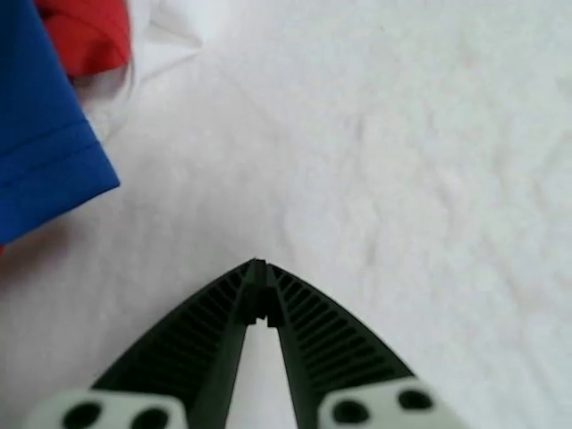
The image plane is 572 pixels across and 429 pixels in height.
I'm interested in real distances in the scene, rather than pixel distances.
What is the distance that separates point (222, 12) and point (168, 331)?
4.41 inches

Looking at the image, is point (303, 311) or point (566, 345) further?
point (566, 345)

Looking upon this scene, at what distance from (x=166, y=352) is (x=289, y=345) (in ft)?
0.09

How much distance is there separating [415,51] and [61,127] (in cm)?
11.6

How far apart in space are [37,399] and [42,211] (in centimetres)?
8.5

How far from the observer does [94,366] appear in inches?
5.59

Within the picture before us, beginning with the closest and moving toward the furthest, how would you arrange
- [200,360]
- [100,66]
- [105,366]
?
[200,360], [100,66], [105,366]

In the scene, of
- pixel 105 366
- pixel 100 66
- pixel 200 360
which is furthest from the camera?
pixel 105 366

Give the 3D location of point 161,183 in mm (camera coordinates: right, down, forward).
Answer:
(-45, -11, 145)

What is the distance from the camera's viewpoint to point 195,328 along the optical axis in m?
0.10

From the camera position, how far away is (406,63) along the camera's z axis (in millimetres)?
144

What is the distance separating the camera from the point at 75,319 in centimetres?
14.3

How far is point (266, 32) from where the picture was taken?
0.479ft

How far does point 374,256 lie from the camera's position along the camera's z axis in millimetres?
141

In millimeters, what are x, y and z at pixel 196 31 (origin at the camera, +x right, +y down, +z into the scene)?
(-31, -64, 142)

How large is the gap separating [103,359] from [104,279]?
2.8cm

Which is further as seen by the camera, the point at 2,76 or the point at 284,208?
the point at 284,208

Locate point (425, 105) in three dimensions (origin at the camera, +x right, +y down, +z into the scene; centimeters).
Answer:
(4.9, -3.9, 14.3)

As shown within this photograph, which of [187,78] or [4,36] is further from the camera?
[187,78]

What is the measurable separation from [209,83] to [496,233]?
0.11m

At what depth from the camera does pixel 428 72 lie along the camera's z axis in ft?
0.47

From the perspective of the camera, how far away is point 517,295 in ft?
0.46

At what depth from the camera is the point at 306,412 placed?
80 mm
